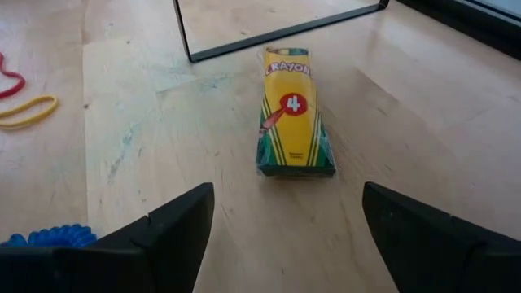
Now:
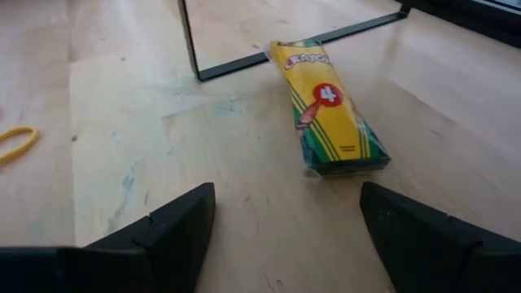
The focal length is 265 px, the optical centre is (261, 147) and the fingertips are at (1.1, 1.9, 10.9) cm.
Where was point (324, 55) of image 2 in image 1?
[304, 65]
